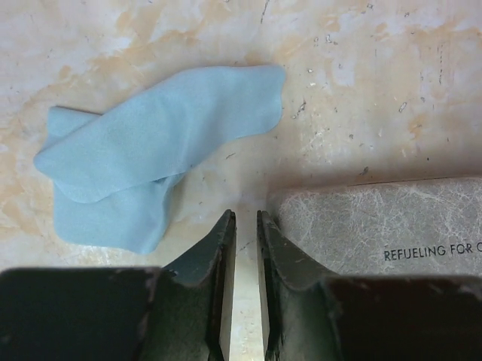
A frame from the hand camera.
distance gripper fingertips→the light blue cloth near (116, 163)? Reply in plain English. Distance from the claw tips to the light blue cloth near (116, 163) is estimated at 7.1 cm.
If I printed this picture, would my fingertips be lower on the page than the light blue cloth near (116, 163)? Yes.
